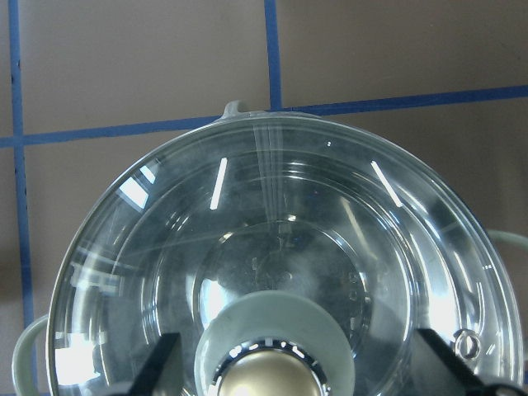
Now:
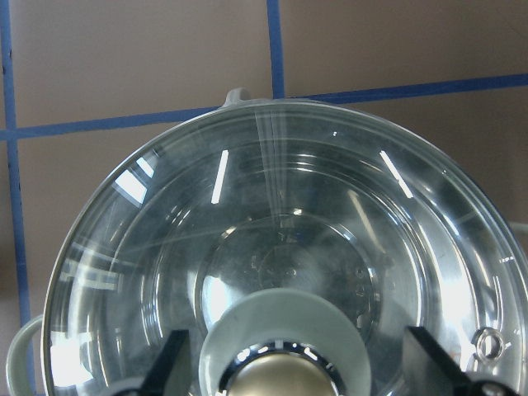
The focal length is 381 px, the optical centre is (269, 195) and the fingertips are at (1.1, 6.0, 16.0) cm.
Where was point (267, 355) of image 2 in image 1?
[257, 352]
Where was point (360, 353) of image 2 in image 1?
[346, 352]
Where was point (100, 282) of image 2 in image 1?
[102, 284]
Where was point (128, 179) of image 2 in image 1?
[131, 186]
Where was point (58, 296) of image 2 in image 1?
[63, 298]
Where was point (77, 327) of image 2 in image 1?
[80, 327]
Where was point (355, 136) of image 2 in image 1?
[345, 148]
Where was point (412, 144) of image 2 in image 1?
[399, 157]
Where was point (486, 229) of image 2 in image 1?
[468, 238]
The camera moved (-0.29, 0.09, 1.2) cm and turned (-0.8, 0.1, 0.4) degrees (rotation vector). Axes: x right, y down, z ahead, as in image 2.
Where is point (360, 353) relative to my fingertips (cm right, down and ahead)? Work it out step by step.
Same point in image 1: (346, 352)
Lens distortion: small
Corrected for the turn = (346, 352) rotated by (0.8, -0.1, -0.4) degrees = (346, 345)
Shift in x = 346 − 360 = -14 px
Pixels from centre = 346 − 269 = 77 px
Depth = (focal length × move right − pixels from centre × move ahead) ÷ shift = (381 × (-0.29) − 77 × 1.2) ÷ (-14) = (-110.49 − 92.4) ÷ (-14) = -202.89 ÷ (-14) = 14.5 cm
Right of the camera = (x − centre x) × depth ÷ focal length = (360 − 269) × 14.5 ÷ 381 = 3.5 cm
Down from the camera = (y − centre y) × depth ÷ focal length = (353 − 195) × 14.5 ÷ 381 = 6.0 cm
Offset = (right, down, depth) − fingertips = (3.5, 6.0, 14.5) − (1.1, 6.0, 16.0) = (2.4, 0.0, -1.5) cm
Between the fingers? maybe
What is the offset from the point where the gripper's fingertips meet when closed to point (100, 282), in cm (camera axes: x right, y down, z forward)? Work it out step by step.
Same point in image 1: (102, 284)
Lens distortion: small
Corrected for the turn = (102, 284) rotated by (0.8, -0.1, -0.4) degrees = (102, 280)
Shift in x = 102 − 100 = 2 px, too small to triangulate
Estimated depth ≈ 20.2 cm
Right of the camera = (x − centre x) × depth ÷ focal length = (100 − 269) × 20.2 ÷ 381 = -9.0 cm
Down from the camera = (y − centre y) × depth ÷ focal length = (282 − 195) × 20.2 ÷ 381 = 4.6 cm
Offset = (right, down, depth) − fingertips = (-9.0, 4.6, 20.2) − (1.1, 6.0, 16.0) = (-10.1, -1.4, 4.2) cm
Between the fingers? no
